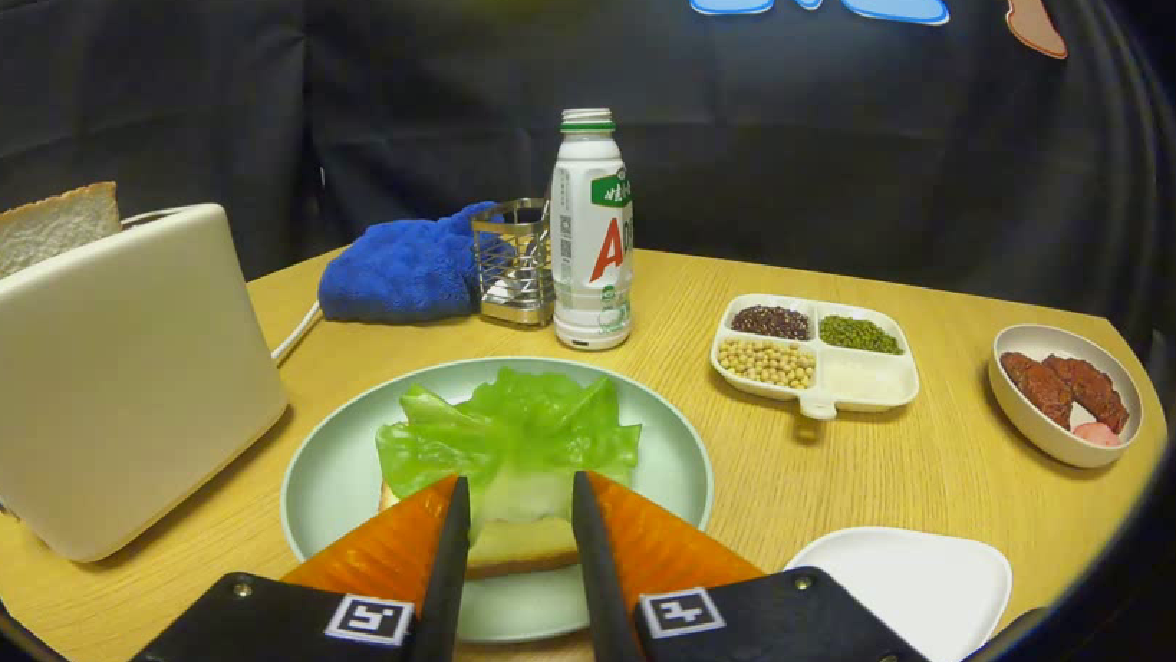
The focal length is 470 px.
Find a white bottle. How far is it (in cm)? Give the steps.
Position in the image: (588, 196)
Edges: (550, 229), (632, 229)
Span in the image = 632 − 550 = 82 px
True span ≈ 6.0 cm
Depth = focal length × true span ÷ span in the image = 470 × 6.0 ÷ 82 = 34.4 cm
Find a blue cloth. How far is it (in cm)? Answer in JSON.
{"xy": [402, 274], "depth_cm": 43.1}
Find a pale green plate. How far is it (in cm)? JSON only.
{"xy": [339, 473], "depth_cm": 22.0}
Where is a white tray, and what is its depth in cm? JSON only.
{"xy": [862, 379], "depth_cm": 26.1}
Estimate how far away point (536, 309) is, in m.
0.414
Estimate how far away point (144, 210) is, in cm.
70.7
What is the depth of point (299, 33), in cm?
86.8
